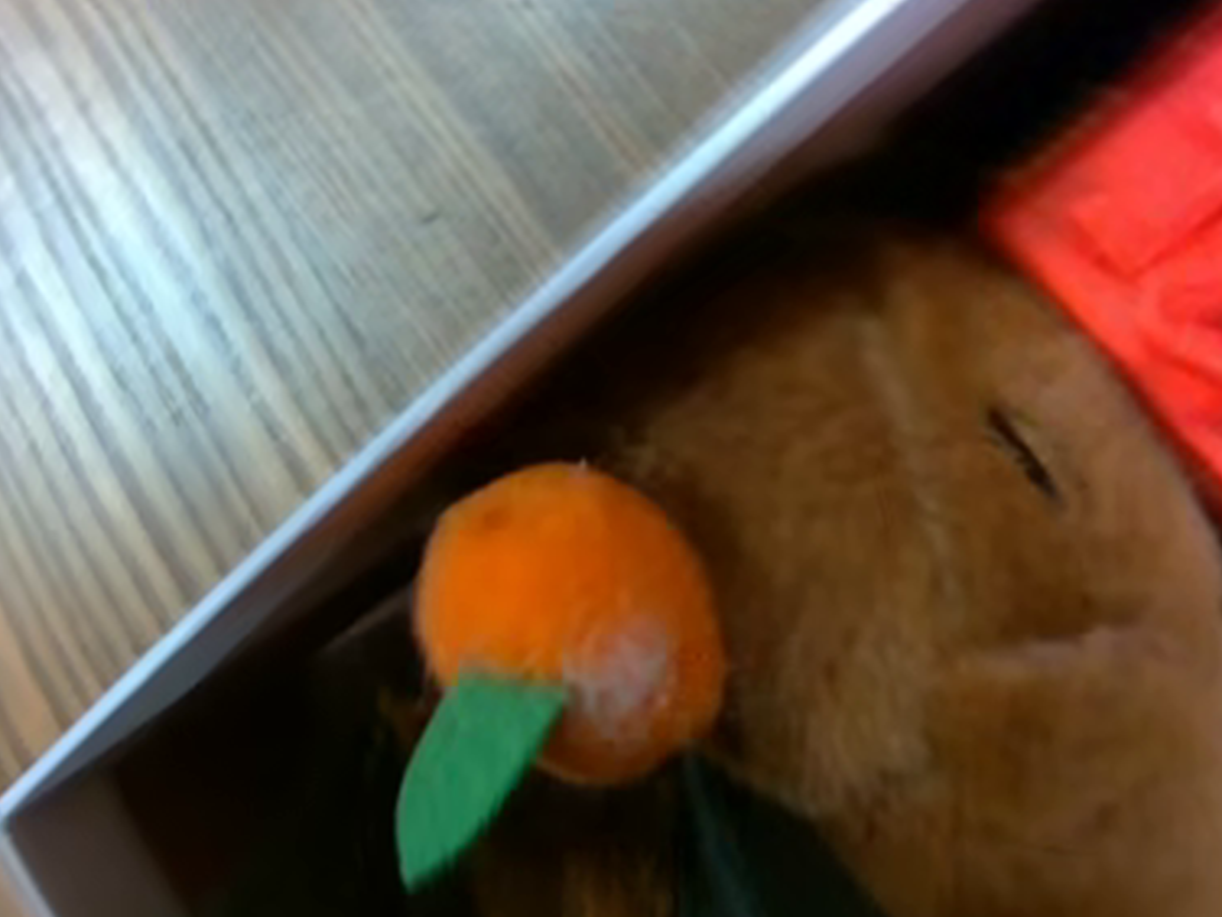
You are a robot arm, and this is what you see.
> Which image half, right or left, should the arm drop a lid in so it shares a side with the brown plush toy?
right
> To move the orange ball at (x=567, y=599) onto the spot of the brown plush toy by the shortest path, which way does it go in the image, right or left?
right
